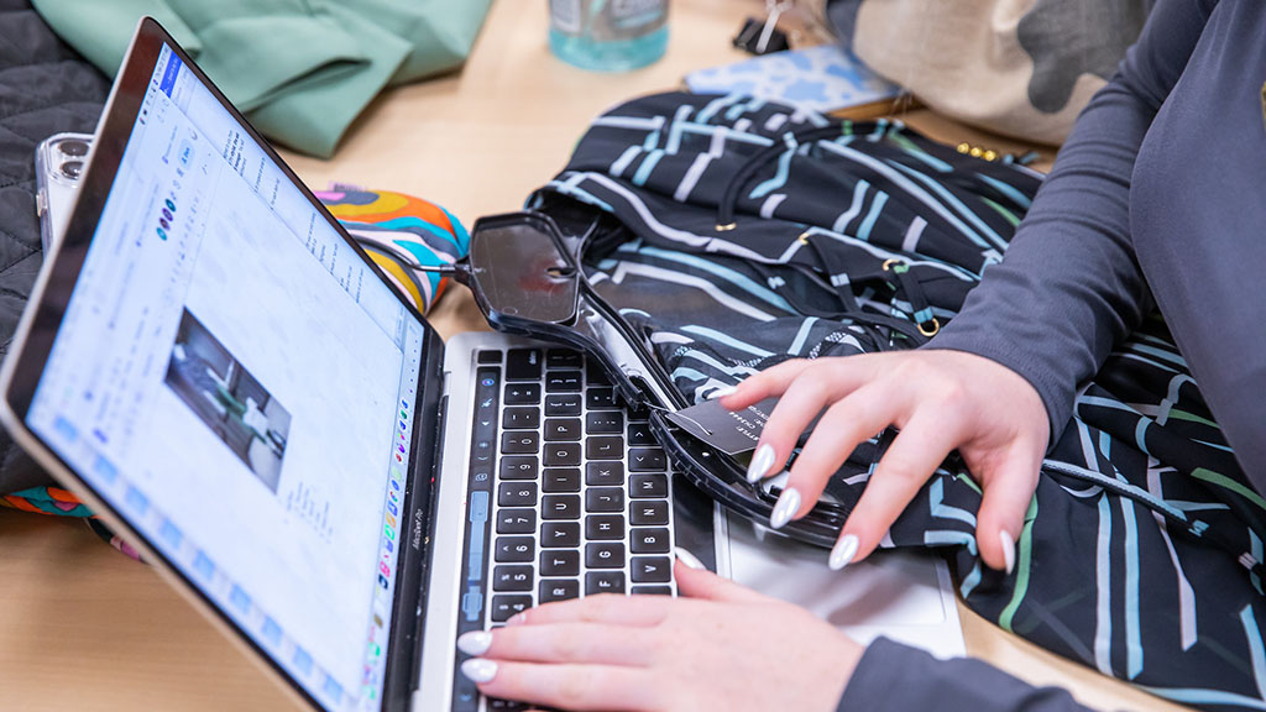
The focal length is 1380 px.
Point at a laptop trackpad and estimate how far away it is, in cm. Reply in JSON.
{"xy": [853, 590], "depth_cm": 55.1}
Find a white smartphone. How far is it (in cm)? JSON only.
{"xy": [58, 181], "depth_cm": 67.7}
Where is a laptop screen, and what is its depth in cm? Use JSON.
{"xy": [240, 391], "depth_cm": 49.2}
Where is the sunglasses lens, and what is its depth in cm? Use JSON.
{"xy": [523, 273], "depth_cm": 66.9}
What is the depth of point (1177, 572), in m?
0.538
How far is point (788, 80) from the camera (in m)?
0.863
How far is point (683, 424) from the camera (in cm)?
57.8
